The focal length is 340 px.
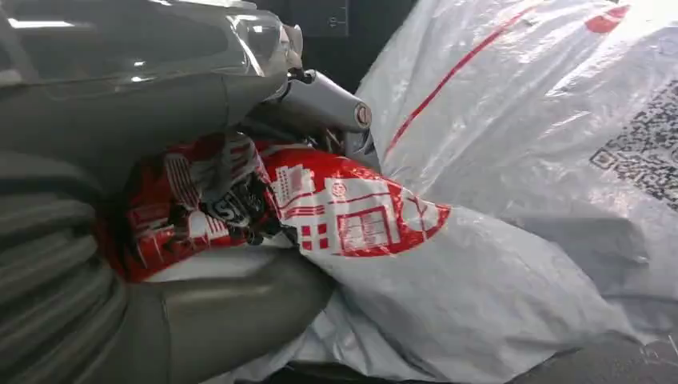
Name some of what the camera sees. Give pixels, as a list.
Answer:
- parcel (496, 241)

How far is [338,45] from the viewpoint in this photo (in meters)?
0.238
